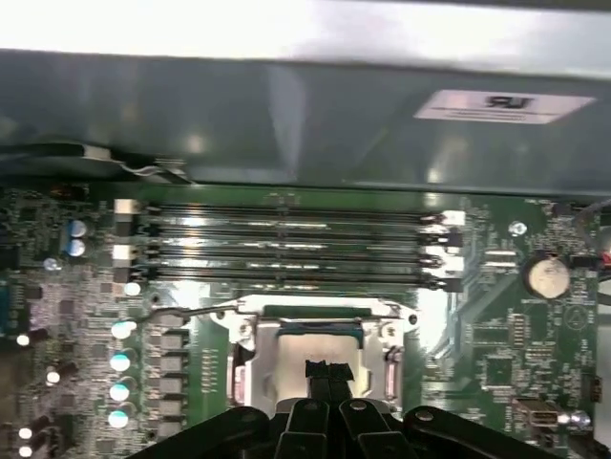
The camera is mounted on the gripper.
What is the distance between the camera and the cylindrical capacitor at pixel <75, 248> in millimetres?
176 millimetres

